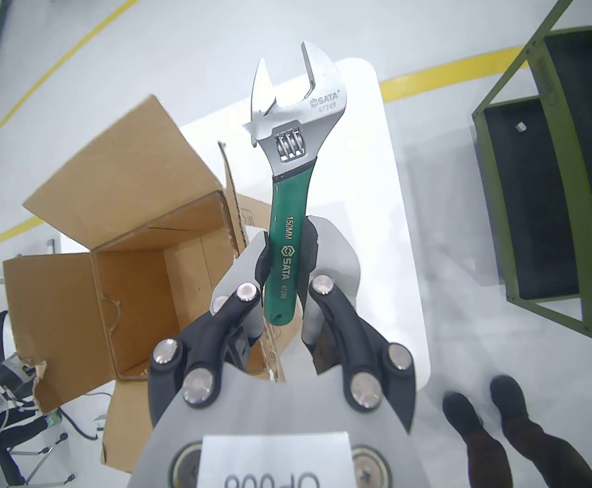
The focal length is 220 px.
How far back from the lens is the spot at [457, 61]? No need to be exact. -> 86cm
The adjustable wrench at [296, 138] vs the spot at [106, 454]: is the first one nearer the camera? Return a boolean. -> true
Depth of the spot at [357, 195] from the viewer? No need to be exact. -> 40cm
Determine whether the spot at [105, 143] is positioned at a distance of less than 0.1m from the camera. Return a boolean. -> false
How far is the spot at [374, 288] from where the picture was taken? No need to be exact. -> 37cm
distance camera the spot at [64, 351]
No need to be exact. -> 31cm
